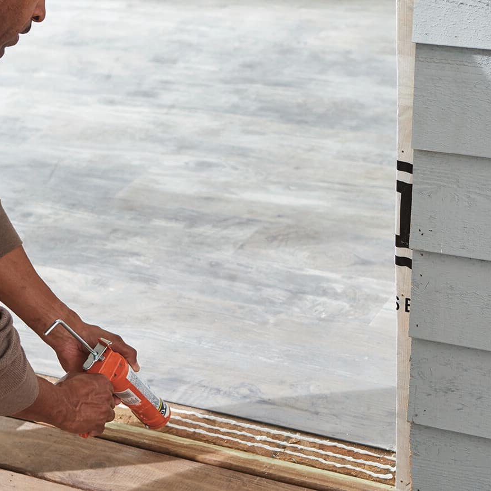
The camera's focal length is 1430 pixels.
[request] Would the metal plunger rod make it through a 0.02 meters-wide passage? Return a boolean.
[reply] True
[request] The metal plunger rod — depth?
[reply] Looks like 2.15 meters.
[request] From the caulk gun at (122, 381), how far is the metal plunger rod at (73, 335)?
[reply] They're about 0.11 meters apart.
